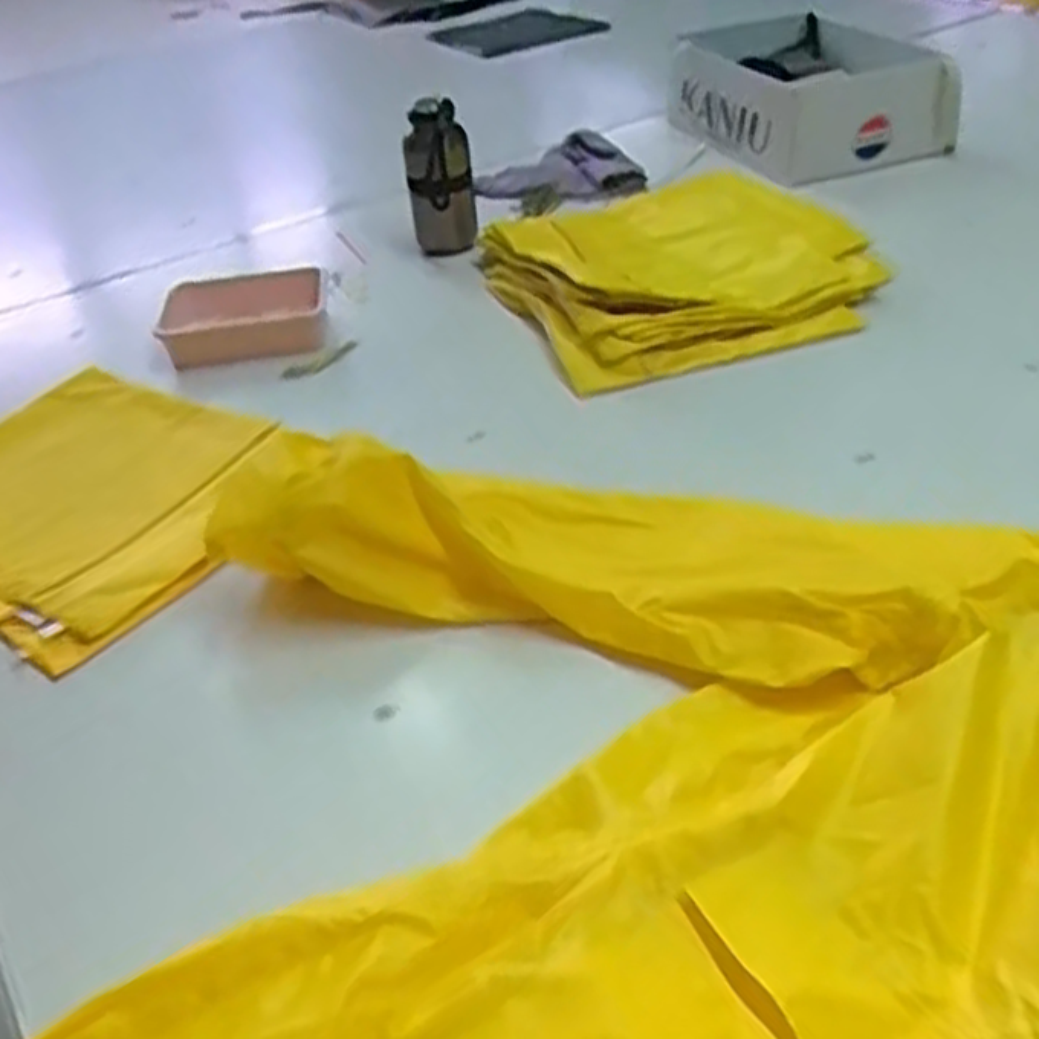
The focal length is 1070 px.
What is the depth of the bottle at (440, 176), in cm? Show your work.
Opposite edges: (429, 97), (450, 255)
Physical size ≈ 19.3 cm
Size in pixels = sqrt((450 - 429)^2 + (255 - 97)^2) = 159 px
Distance from the camera = focal length * physical size / size in pixels = 1070 * 19.3 / 159 = 129.9 cm
